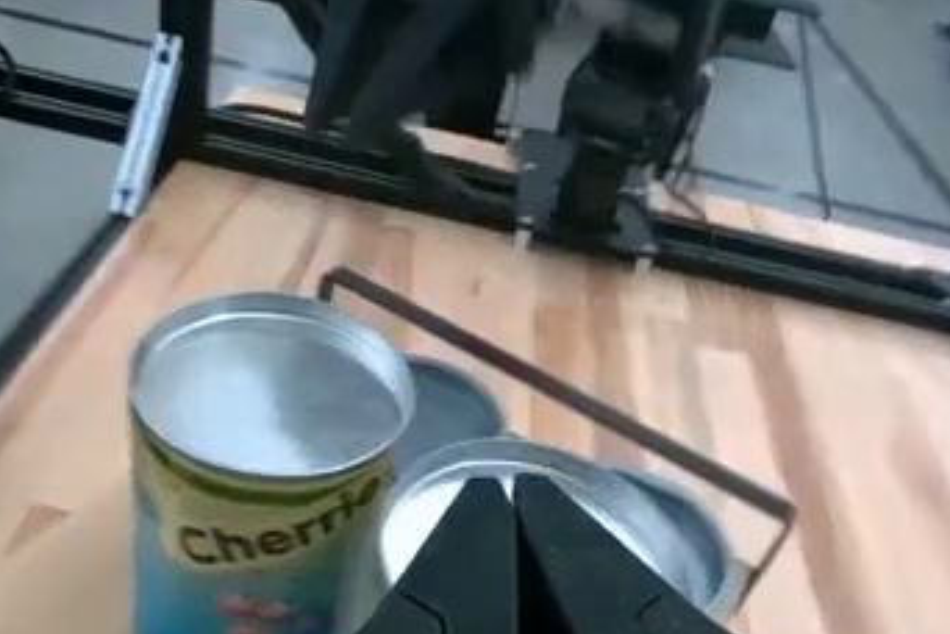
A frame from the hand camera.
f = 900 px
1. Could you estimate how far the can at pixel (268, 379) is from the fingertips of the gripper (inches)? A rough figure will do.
5
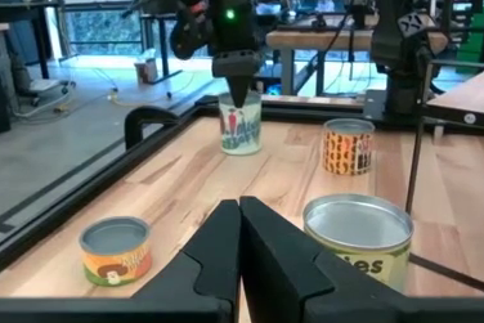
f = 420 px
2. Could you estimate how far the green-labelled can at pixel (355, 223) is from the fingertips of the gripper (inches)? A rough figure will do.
7
